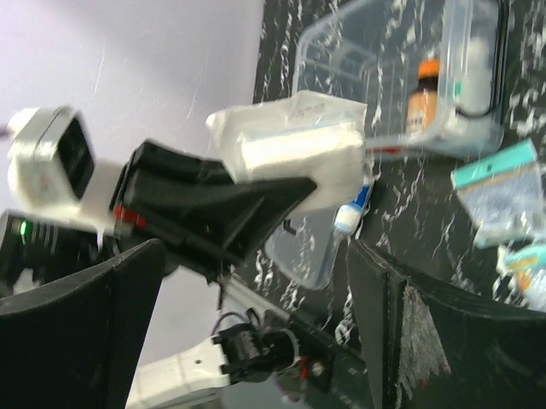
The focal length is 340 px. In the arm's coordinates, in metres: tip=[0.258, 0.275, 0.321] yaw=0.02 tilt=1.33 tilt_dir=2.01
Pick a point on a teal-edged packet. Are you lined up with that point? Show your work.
Teal-edged packet: at (497, 187)
Where the gripper would land if lowered straight down: (528, 261)
Gap right in the picture: about -0.015 m
Gap up in the picture: about 0.073 m
Picture right, in the arm's axes = (cos(yaw), sin(yaw)) = (cos(0.02), sin(0.02)) = (1.000, 0.020)
Picture up, in the arm's axes = (-sin(yaw), cos(yaw)) = (-0.020, 1.000)
Move = gap right * picture right + gap up * picture up = -0.015 * (1.000, 0.020) + 0.073 * (-0.020, 1.000) = (-0.016, 0.073) m
New position = tip + move = (0.258, 0.275) + (-0.016, 0.073) = (0.242, 0.348) m
Distance to move = sqrt((-0.016)^2 + 0.073^2) = 0.075 m
Lined up (within 0.02 m)? 0.075 >= 0.02, so no
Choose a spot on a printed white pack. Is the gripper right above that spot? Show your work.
Printed white pack: at (308, 134)
Where the gripper would land if lowered straight down: (528, 261)
Gap right in the picture: about -0.017 m
Gap up in the picture: about 0.070 m
Picture right, in the arm's axes = (cos(yaw), sin(yaw)) = (cos(0.02), sin(0.02)) = (1.000, 0.020)
Picture up, in the arm's axes = (-sin(yaw), cos(yaw)) = (-0.020, 1.000)
Move = gap right * picture right + gap up * picture up = -0.017 * (1.000, 0.020) + 0.070 * (-0.020, 1.000) = (-0.018, 0.070) m
New position = tip + move = (0.258, 0.275) + (-0.018, 0.070) = (0.240, 0.345) m
Distance to move = sqrt((-0.018)^2 + 0.070^2) = 0.072 m
Lined up (within 0.02 m)? 0.072 >= 0.02, so no
